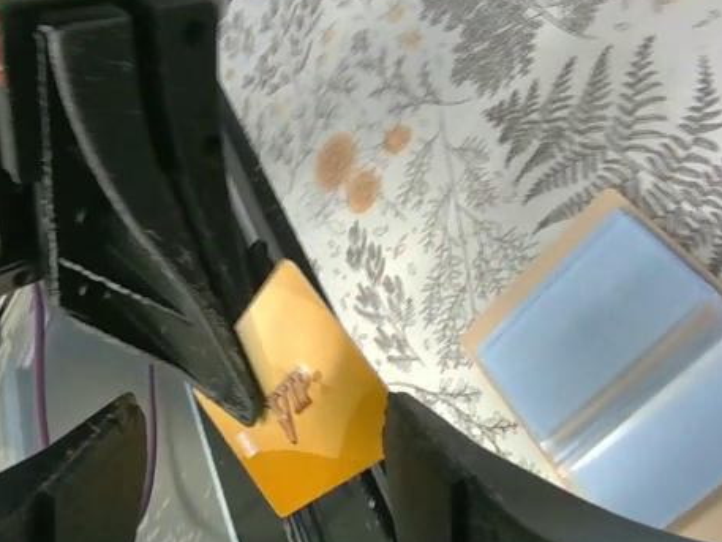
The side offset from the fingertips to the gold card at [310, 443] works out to 13 millimeters to the right.
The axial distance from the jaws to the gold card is 14 millimeters.
